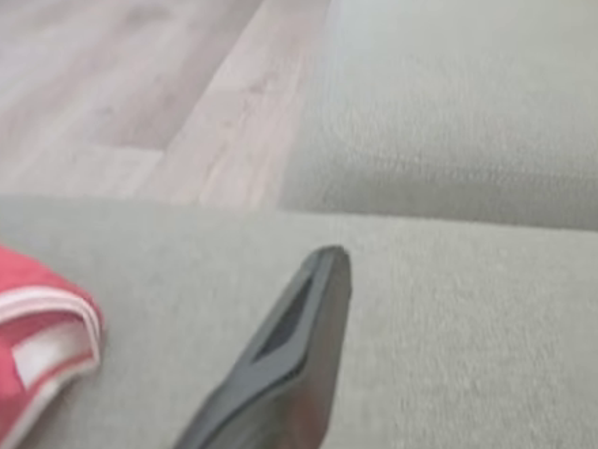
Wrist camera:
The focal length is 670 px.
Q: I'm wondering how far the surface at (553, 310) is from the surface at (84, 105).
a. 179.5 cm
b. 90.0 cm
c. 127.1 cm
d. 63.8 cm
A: c
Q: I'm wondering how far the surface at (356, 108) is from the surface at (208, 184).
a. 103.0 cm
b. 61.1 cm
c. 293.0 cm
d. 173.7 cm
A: b
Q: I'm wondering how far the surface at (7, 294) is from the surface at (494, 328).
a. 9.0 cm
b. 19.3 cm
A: b
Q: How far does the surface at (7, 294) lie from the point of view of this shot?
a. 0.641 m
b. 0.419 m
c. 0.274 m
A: c
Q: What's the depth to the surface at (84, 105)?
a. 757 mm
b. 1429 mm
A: b
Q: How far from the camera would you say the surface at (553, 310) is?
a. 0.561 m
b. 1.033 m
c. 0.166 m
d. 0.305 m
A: d
